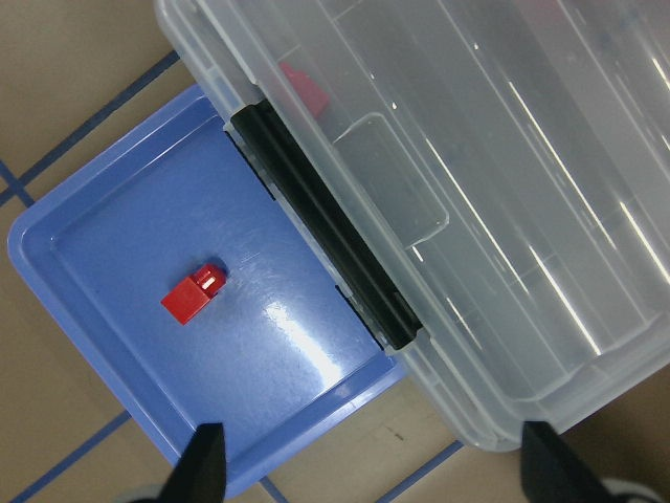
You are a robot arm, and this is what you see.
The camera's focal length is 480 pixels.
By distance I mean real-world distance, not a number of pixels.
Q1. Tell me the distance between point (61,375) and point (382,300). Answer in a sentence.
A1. The direct distance between point (61,375) and point (382,300) works out to 36.9 cm.

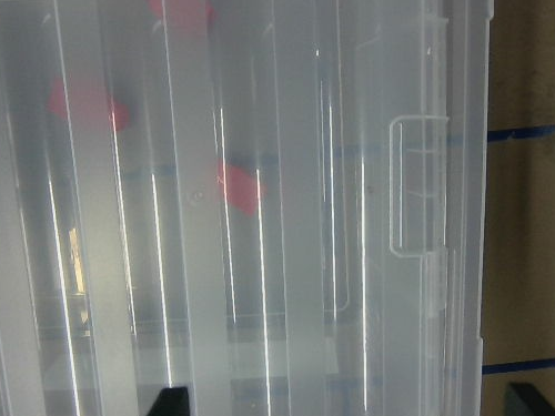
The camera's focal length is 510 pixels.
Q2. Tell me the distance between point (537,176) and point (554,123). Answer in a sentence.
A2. The direct distance between point (537,176) and point (554,123) works out to 5.2 cm.

